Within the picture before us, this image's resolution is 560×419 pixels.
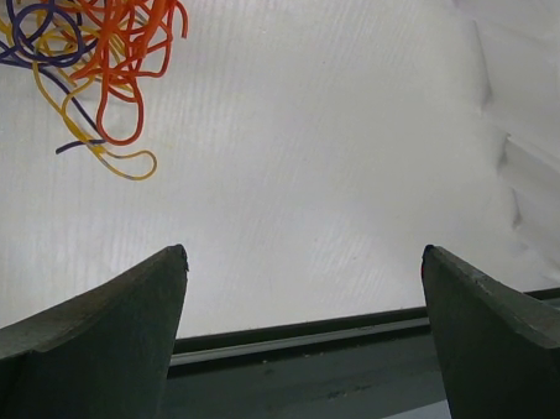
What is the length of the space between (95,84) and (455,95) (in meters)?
0.219

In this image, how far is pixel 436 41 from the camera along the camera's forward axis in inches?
10.97

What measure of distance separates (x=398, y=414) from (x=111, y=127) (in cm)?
47.7

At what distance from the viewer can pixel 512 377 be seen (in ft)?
0.269

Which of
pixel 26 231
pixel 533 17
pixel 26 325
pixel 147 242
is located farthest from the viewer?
pixel 147 242

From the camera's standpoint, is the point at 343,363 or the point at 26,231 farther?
the point at 343,363

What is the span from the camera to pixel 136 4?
0.577 feet

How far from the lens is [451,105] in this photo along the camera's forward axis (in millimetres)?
314

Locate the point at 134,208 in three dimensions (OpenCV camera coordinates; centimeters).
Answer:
(-7.6, -0.1, 26.0)

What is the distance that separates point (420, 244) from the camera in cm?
39.1

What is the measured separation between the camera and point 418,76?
288 mm

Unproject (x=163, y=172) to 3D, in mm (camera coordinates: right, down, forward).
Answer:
(-60, -19, 255)

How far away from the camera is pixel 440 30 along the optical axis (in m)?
0.276

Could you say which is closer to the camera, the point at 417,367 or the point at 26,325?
the point at 26,325

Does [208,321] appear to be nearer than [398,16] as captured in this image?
No

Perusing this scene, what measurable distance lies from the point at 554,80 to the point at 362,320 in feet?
0.840

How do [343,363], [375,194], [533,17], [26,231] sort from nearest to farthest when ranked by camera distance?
1. [533,17]
2. [26,231]
3. [375,194]
4. [343,363]

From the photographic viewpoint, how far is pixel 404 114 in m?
0.301

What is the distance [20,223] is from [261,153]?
125 millimetres

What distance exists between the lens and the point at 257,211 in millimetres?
297

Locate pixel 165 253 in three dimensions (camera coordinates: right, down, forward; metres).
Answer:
(-0.031, 0.012, 0.136)

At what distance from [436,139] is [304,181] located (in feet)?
0.334

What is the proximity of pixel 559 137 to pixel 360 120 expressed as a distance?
11.4 cm
